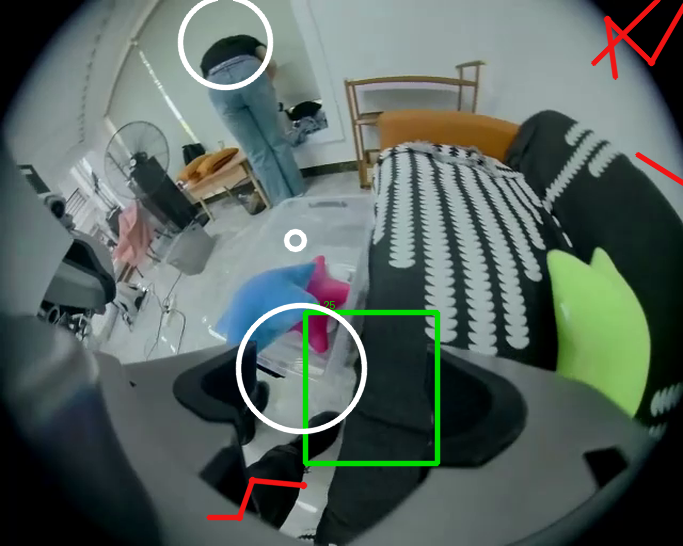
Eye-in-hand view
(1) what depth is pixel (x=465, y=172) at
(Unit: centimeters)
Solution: That's 37.5cm.
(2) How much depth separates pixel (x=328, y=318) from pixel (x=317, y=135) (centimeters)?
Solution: Close to 55.5cm.
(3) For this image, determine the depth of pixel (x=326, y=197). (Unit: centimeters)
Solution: 65.9cm, roughly.
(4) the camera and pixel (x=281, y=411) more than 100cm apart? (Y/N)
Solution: N.
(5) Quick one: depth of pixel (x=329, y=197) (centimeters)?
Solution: Estimated at 65.4cm.
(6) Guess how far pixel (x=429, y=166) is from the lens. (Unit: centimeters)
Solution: It's about 41.6cm away.
